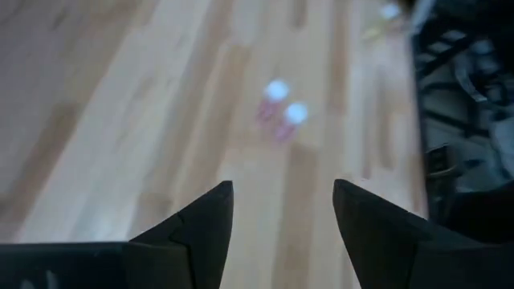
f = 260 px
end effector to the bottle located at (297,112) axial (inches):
8.6
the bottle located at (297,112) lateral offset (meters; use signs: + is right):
0.035
